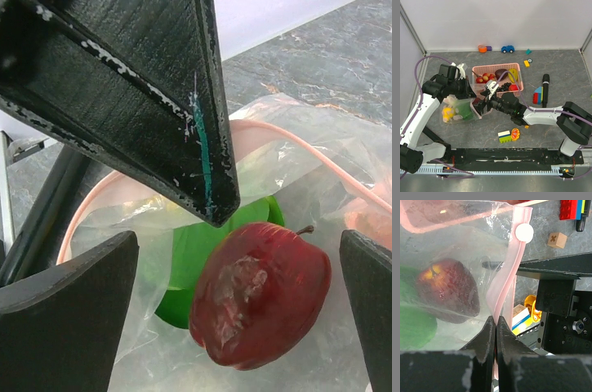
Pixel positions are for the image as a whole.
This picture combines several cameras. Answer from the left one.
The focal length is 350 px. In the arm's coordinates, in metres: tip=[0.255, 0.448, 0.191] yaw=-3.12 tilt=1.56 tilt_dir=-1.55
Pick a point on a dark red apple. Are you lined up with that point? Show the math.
Dark red apple: at (261, 294)
Where the gripper would land if it went straight down: (238, 236)
Error right in the picture ≈ 0.005 m
Error up in the picture ≈ -0.008 m
Picture right, in the arm's axes = (cos(yaw), sin(yaw)) = (cos(-3.12), sin(-3.12)) = (-1.000, -0.022)
Picture up, in the arm's axes = (-sin(yaw), cos(yaw)) = (0.022, -1.000)
Move = error right × picture right + error up × picture up = 0.005 × (-1.000, -0.022) + (-0.008) × (0.022, -1.000) = (-0.005, 0.008) m
Target = tip + move = (0.255, 0.448) + (-0.005, 0.008) = (0.250, 0.456) m
Distance to move = √((-0.005)² + 0.008²) = 0.009 m
Lined up (within 0.02 m)? 0.009 < 0.02, so yes
